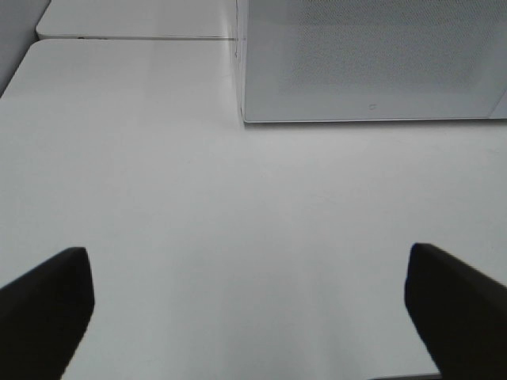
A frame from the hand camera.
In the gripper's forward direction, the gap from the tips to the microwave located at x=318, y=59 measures 35.0 cm.
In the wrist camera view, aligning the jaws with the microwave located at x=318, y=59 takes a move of 7.9 cm right and 3.5 cm up.
